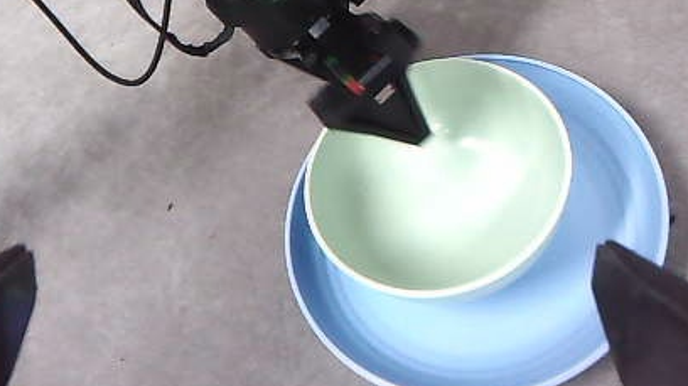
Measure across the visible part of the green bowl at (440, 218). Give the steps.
Actual size ≈ 13.3 cm
Opposite edges: (337, 264), (552, 106)
Size in pixels = √((552 - 337)² + (264 - 106)²) = 267 px
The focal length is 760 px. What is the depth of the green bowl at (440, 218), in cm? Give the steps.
Depth = focal length × actual size / size in pixels = 760 × 13.3 / 267 = 37.9 cm
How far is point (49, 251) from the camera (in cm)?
51.8
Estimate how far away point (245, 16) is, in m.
0.337
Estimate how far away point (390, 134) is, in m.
0.395
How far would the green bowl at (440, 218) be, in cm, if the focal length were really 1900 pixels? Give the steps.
Depth = focal length × actual size / size in pixels = 1900 × 13.3 / 267 = 94.6 cm
